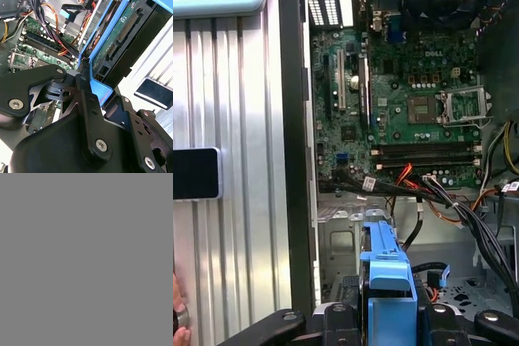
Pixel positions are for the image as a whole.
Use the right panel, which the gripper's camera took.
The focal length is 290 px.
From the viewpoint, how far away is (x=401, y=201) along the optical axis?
1.423 ft

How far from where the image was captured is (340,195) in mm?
434

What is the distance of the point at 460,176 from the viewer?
415 mm

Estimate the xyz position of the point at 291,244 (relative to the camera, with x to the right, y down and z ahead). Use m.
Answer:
(-0.050, 0.067, 0.268)

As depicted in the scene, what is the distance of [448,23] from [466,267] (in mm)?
350

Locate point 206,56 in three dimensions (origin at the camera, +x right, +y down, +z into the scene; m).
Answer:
(-0.214, -0.181, 0.456)

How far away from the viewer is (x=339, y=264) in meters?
0.437

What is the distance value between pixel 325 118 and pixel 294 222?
203mm

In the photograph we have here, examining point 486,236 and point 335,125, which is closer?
point 486,236

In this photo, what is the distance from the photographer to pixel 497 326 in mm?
96

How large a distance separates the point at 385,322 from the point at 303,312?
0.570 ft

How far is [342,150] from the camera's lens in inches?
16.75

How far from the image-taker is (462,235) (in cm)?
43.0

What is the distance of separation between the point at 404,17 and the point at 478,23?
0.113 m

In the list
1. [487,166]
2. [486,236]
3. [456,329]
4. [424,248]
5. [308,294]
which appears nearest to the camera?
[456,329]

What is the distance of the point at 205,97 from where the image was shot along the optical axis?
0.455 metres

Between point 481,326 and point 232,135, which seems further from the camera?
point 232,135
